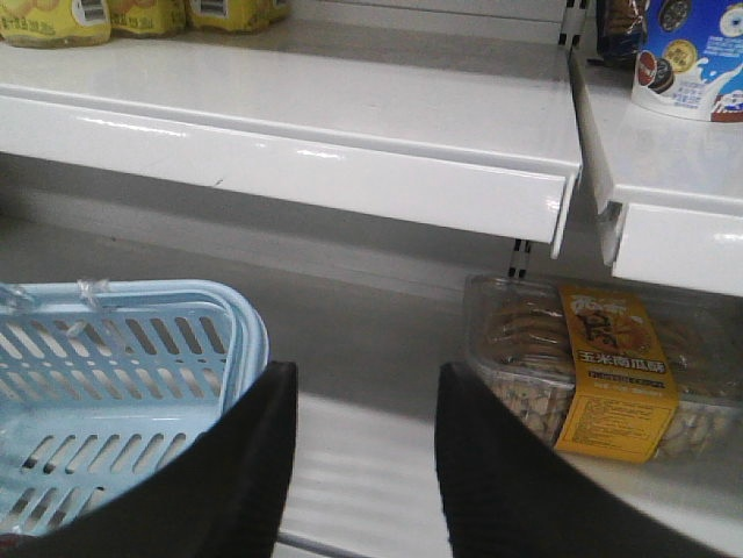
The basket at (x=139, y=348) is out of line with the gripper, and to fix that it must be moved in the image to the right.
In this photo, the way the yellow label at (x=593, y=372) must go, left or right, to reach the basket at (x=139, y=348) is left.
